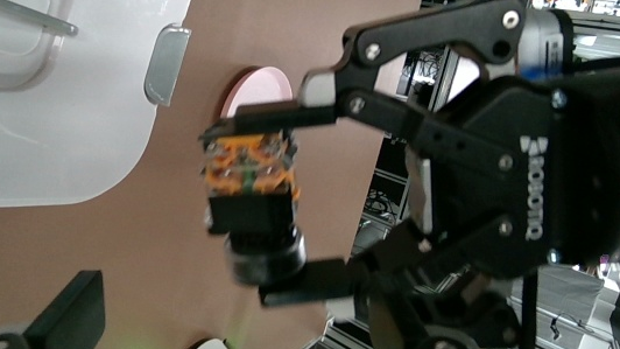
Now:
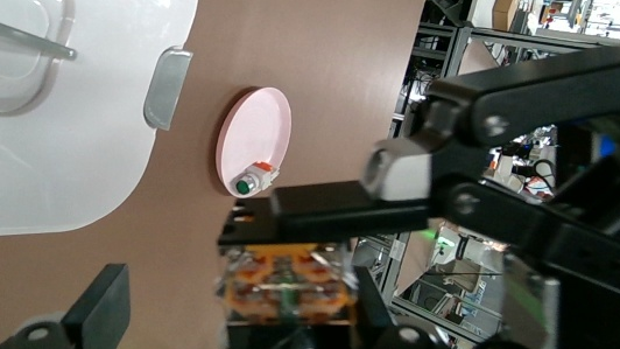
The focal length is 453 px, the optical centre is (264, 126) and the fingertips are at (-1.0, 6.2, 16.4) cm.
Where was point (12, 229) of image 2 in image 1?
[19, 199]
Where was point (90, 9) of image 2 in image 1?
out of view
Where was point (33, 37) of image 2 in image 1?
[34, 13]
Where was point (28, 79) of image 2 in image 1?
[31, 56]
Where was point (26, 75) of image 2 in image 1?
[29, 51]
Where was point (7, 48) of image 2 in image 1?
[10, 25]
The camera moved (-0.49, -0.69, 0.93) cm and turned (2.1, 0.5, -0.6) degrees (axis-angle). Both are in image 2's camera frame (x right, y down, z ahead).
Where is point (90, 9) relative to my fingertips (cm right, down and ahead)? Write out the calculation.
Match in image 1: out of view, so can't triangulate
Depth ~ 28.1 cm
Right of the camera = (x - centre x) * depth / focal length = (90 - 264) * 28.1 / 453 = -10.8 cm
Down from the camera = (y - centre y) * depth / focal length = (9 - 126) * 28.1 / 453 = -7.3 cm
From the fingertips = (right, down, depth) - fingertips = (-10.8, -7.3, 28.1) - (-1.0, 6.2, 16.4) = (-9.8, -13.5, 11.7) cm
Would the fingertips close on that exact spot? no
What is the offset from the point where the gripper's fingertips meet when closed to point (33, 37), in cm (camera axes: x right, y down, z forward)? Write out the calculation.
Match in image 1: (34, 13)
Lens distortion: small
With the camera's turn undone = (34, 13) rotated by (-2.1, -0.5, 0.6) degrees = (32, 28)
Disparity in y = 28 - 37 = -9 px, too small to triangulate
Depth ~ 25.6 cm
Right of the camera = (x - centre x) * depth / focal length = (33 - 264) * 25.6 / 453 = -13.1 cm
Down from the camera = (y - centre y) * depth / focal length = (37 - 126) * 25.6 / 453 = -5.0 cm
From the fingertips = (right, down, depth) - fingertips = (-13.1, -5.0, 25.6) - (-1.0, 6.2, 16.4) = (-12.1, -11.2, 9.2) cm
Would the fingertips close on that exact spot? no
